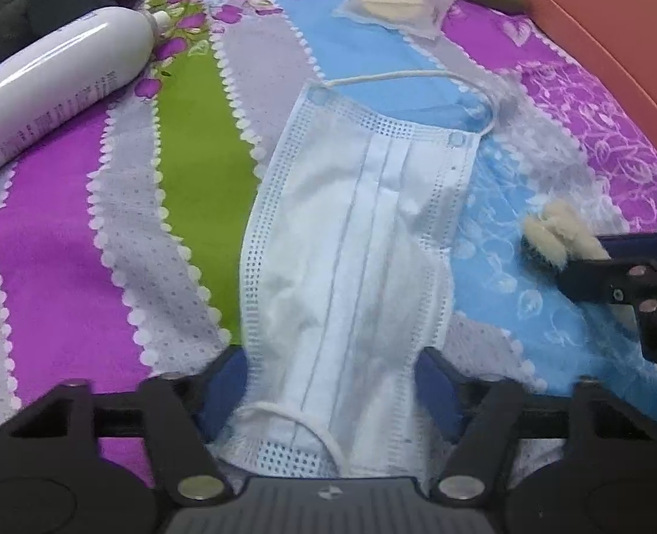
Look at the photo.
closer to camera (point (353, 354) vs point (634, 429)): point (634, 429)
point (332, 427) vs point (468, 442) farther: point (332, 427)
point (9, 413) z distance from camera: 143 mm
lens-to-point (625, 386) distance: 154 mm
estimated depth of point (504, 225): 205 mm
